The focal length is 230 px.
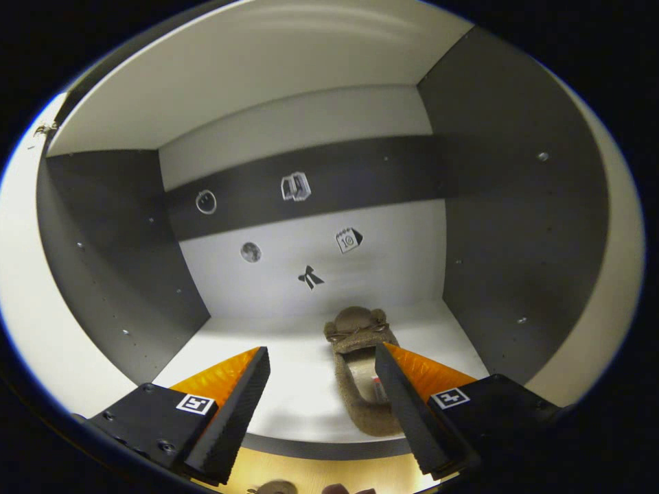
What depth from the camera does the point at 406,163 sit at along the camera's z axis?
0.302m

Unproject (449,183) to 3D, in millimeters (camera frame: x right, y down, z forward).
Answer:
(174, -104, 272)

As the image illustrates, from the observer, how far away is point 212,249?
0.373 m

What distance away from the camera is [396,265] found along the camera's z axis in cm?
36.0

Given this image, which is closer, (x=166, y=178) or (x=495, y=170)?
(x=495, y=170)

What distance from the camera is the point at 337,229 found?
347 millimetres

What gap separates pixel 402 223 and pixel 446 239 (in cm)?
8.5

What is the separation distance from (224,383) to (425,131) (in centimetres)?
40.4

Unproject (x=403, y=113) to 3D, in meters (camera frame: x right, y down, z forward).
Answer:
(0.119, -0.238, 0.272)

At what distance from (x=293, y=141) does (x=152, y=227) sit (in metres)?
0.300

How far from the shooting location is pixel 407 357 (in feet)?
0.362

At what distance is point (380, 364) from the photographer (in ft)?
0.398

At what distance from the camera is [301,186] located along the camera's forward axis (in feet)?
1.074

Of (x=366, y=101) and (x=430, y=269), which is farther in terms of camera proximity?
(x=430, y=269)

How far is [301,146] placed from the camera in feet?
1.001

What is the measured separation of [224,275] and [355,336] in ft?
0.956

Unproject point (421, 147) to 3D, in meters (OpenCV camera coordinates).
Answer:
(0.146, -0.175, 0.290)

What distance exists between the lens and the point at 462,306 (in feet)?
0.915

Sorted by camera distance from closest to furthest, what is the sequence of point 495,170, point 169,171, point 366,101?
1. point 495,170
2. point 366,101
3. point 169,171

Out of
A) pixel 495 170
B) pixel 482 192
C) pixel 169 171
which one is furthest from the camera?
pixel 169 171

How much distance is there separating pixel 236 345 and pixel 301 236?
245 millimetres

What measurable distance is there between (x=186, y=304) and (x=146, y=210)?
8.85 inches
